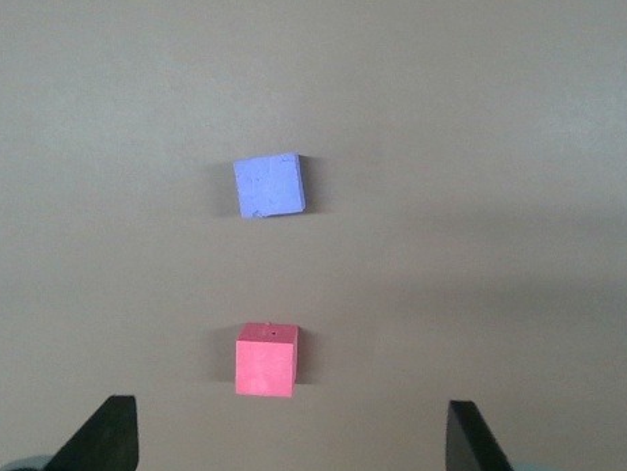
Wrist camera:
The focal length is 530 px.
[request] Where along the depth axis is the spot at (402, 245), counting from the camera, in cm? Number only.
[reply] 58.5
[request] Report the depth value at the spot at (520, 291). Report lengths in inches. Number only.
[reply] 23.1
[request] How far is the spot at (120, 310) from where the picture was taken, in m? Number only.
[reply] 0.610
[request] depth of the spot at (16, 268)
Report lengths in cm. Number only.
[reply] 60.8
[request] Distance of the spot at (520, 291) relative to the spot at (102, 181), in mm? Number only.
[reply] 484
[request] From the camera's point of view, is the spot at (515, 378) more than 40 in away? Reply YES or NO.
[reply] NO.
